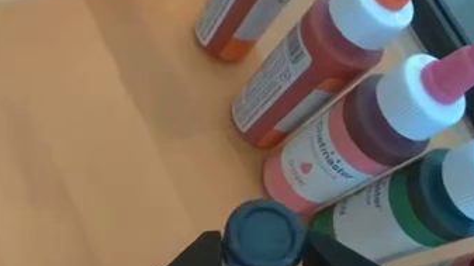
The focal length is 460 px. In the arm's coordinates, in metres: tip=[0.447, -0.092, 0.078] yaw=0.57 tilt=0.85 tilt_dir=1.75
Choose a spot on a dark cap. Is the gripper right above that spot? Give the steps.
Dark cap: pixel (263, 238)
Spot straight below the gripper: (263, 247)
Error right in the image ≈ -0.003 m
Error up in the image ≈ 0.002 m
Image right, in the arm's axes = (cos(yaw), sin(yaw)) = (cos(0.57), sin(0.57)) = (0.842, 0.540)
Image up, in the arm's axes = (-sin(yaw), cos(yaw)) = (-0.540, 0.842)
Move = error right * image right + error up * image up = -0.003 * (0.842, 0.540) + 0.002 * (-0.540, 0.842) = (-0.004, 0.000) m
New position = tip + move = (0.447, -0.092) + (-0.004, 0.000) = (0.443, -0.092) m
Length of the move = sqrt((-0.004)^2 + 0.000^2) = 0.004 m
Lined up (within 0.02 m)? 0.004 < 0.02, so yes
